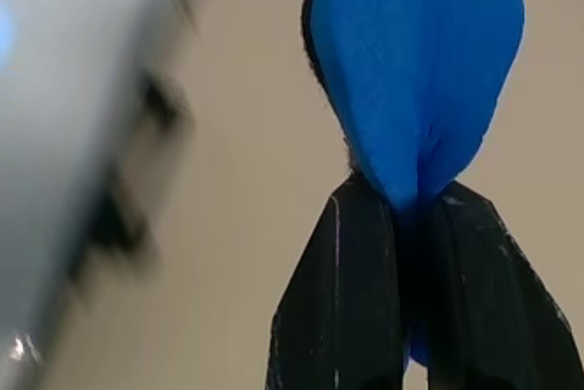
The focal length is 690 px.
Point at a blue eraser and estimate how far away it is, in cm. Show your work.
Pixel: (414, 44)
Edges: (326, 89), (501, 86)
Apparent span = sqrt((501 - 326)^2 + (89 - 86)^2) = 175 px
Actual span ≈ 2.9 cm
Distance = focal length * actual span / apparent span = 690 * 2.9 / 175 = 11.4 cm
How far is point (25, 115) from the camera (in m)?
0.19
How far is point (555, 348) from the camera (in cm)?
8.3
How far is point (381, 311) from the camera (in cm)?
8.8
